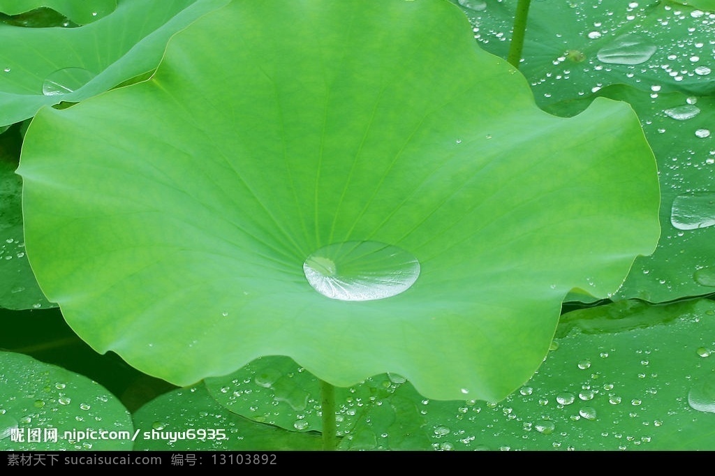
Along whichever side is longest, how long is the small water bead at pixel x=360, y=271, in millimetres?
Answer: 72 millimetres
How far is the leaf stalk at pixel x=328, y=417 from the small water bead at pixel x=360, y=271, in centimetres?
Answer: 9.5 centimetres
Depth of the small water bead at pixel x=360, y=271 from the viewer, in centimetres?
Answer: 73.1 centimetres
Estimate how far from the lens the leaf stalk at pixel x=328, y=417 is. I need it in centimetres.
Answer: 73.5 centimetres
